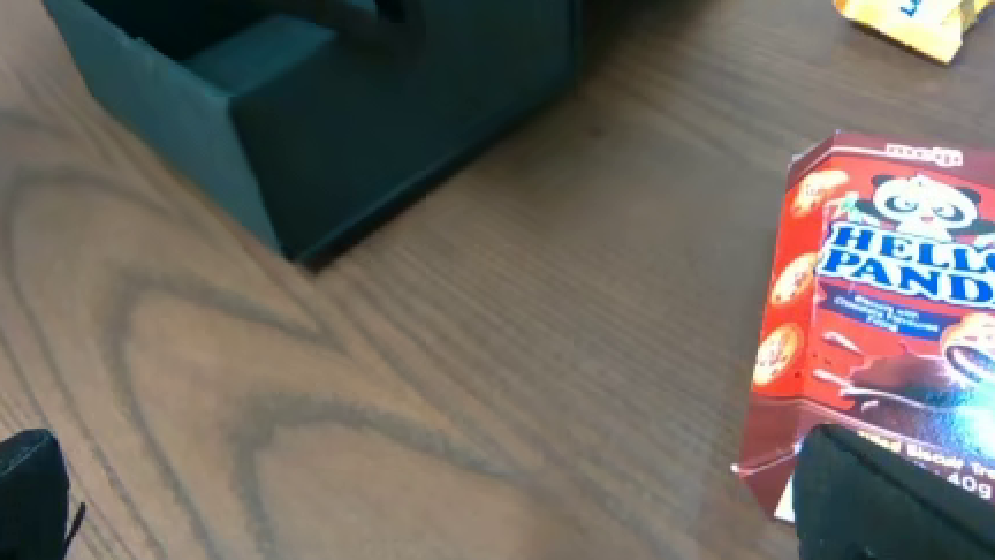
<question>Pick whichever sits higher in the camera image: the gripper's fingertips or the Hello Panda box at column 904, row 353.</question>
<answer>The Hello Panda box at column 904, row 353</answer>
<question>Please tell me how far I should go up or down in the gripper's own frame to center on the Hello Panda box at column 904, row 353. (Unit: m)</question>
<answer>0.050 m down</answer>
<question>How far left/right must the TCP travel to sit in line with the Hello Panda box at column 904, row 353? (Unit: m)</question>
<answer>0.135 m to the right</answer>
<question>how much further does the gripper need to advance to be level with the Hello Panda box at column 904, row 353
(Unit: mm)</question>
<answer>Around 101 mm</answer>
